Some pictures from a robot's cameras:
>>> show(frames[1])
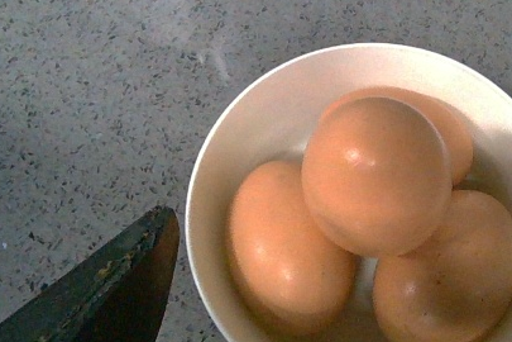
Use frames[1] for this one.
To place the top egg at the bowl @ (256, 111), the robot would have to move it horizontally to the left in the image.
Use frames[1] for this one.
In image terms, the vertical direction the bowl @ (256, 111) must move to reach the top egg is down.
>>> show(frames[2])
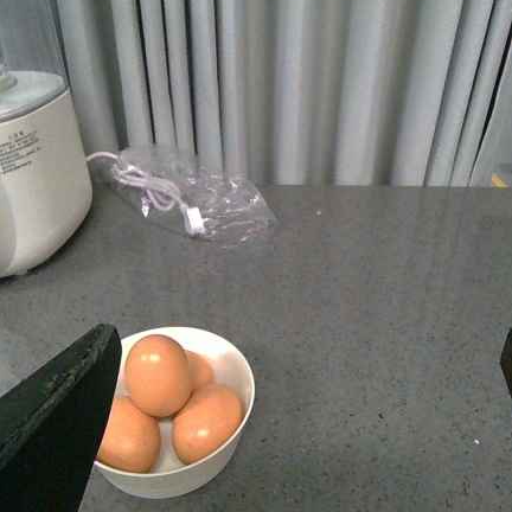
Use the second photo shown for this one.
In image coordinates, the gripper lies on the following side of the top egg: right.
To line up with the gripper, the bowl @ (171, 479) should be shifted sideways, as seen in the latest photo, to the right.
